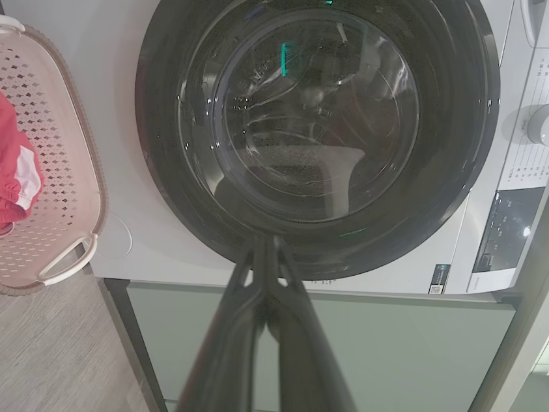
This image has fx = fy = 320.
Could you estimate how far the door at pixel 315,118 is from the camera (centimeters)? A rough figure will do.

51

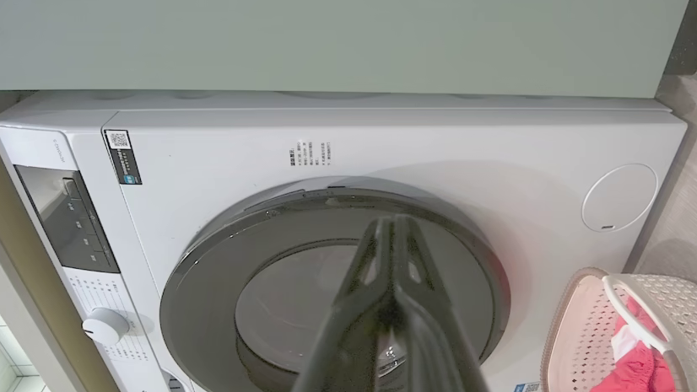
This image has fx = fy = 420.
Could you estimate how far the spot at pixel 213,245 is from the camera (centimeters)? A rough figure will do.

51

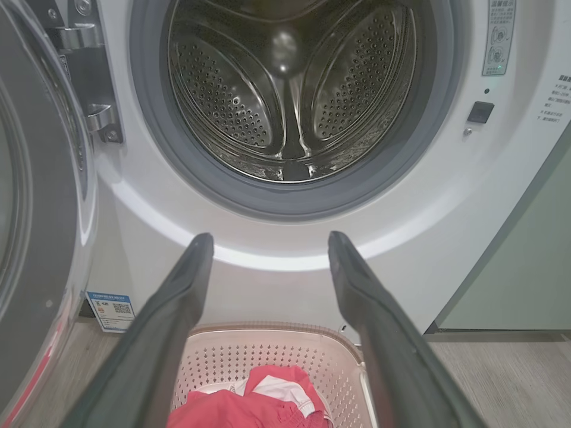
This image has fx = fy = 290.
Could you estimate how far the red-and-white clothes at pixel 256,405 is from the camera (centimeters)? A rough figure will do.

39

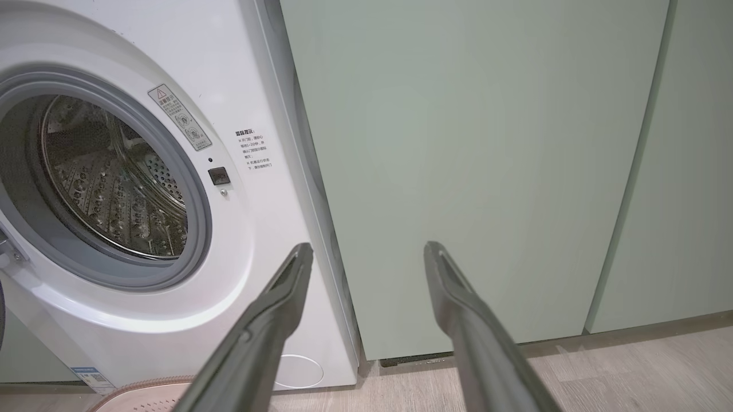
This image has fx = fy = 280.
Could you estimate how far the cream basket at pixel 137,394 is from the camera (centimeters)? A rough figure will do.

50

